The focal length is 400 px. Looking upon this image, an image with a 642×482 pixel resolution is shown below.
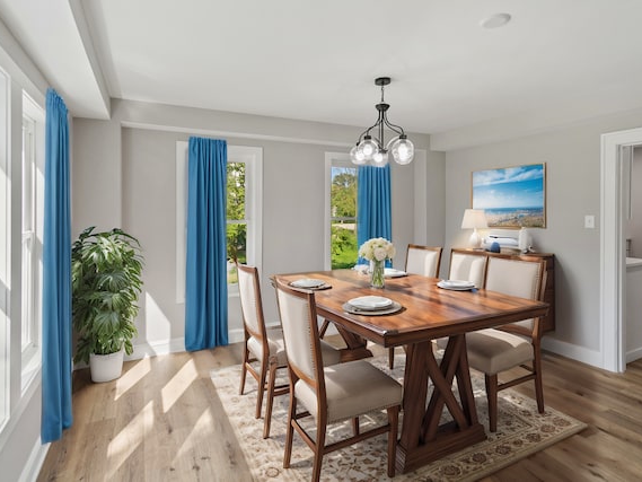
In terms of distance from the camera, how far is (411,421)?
7.31ft

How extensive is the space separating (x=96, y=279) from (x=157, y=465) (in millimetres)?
1612

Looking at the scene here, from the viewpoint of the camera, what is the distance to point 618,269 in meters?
3.66

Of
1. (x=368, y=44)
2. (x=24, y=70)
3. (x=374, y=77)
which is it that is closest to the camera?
(x=24, y=70)

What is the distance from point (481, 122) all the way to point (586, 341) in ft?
8.28

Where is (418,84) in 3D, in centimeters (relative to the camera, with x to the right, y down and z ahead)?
(78, -127, 326)

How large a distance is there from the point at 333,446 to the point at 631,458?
1.75m

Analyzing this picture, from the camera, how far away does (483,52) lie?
2.64 m

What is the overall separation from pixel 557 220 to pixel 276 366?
10.7ft

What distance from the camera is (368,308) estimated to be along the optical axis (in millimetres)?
2258

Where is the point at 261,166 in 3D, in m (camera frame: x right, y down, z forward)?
(-0.67, -0.83, 4.44)

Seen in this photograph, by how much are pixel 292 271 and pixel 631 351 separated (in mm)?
3482

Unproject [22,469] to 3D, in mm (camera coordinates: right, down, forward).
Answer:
(-1505, 1147, 1971)

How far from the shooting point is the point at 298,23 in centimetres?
224

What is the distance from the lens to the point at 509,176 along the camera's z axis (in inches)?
180

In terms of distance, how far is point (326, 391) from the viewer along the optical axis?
2019 millimetres

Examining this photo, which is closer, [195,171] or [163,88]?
[163,88]

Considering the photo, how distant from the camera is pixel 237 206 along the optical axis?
448 centimetres

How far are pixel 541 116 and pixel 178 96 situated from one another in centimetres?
349

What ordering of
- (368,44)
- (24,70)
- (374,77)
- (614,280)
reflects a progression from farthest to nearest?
(614,280) → (374,77) → (368,44) → (24,70)

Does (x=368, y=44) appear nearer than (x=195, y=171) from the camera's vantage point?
Yes

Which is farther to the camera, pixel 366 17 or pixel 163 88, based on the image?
pixel 163 88

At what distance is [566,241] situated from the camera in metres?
4.06
